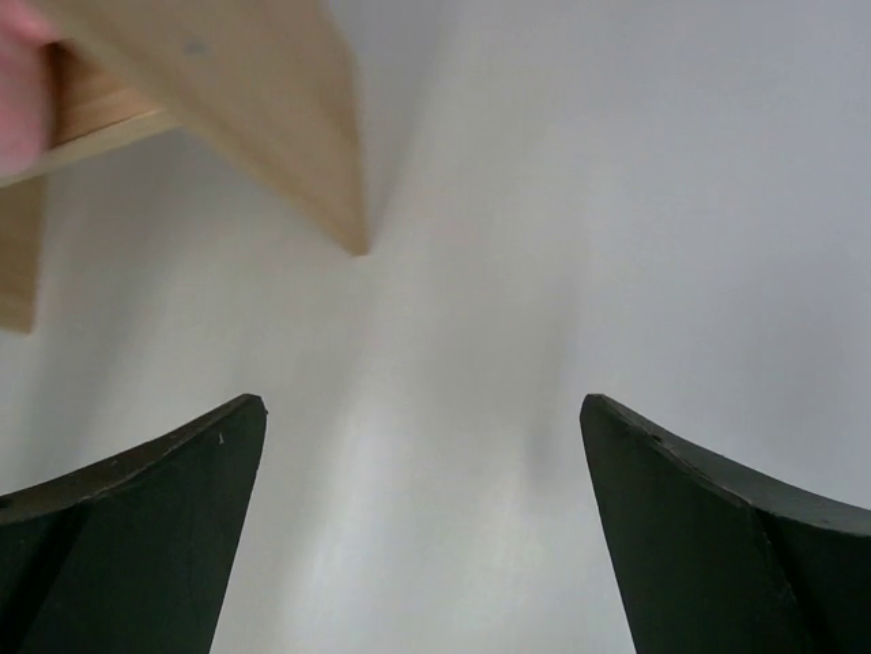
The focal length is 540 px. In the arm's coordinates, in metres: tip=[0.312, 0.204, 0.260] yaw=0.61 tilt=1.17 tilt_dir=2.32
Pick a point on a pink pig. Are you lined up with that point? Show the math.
Pink pig: pixel (25, 75)
Going straight down, the gripper lands at: (533, 449)
Offset right in the image ≈ -0.193 m
Offset up in the image ≈ 0.158 m
Image right, in the arm's axes = (cos(yaw), sin(yaw)) = (cos(0.61), sin(0.61)) = (0.820, 0.573)
Image up, in the arm's axes = (-sin(yaw), cos(yaw)) = (-0.573, 0.820)
Move = offset right × image right + offset up × image up = -0.193 × (0.820, 0.573) + 0.158 × (-0.573, 0.820) = (-0.249, 0.019) m
Goal = tip + move = (0.312, 0.204) + (-0.249, 0.019) = (0.063, 0.223) m
Distance to move = √((-0.249)² + 0.019²) = 0.250 m
Lined up (within 0.02 m)? 0.250 ≥ 0.02, so no
